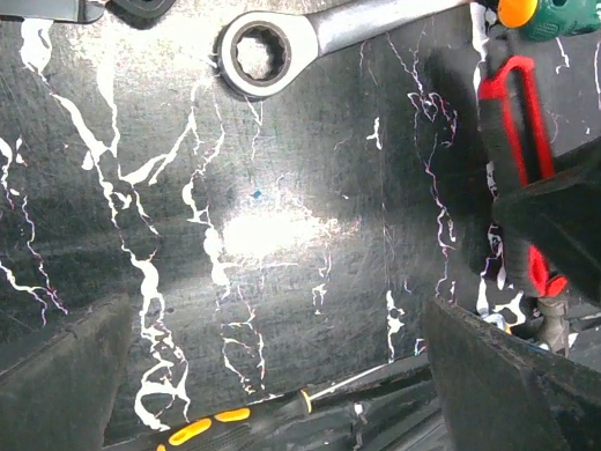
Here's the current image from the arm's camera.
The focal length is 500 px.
The sideways correction needed to align the end effector with the silver wrench at (264, 53) is 0.007 metres left.
Measured from the camera, the silver wrench at (264, 53) is 0.230 metres away.
